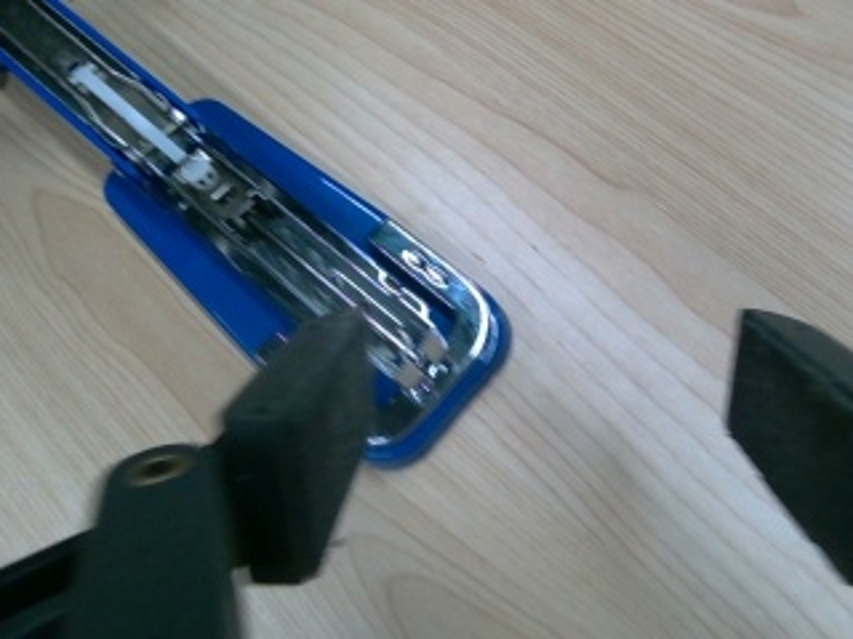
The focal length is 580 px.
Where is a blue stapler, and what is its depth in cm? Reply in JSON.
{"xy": [281, 248], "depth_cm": 16.5}
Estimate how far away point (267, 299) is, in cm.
16.1
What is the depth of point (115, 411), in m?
0.168
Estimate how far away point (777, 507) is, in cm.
15.1
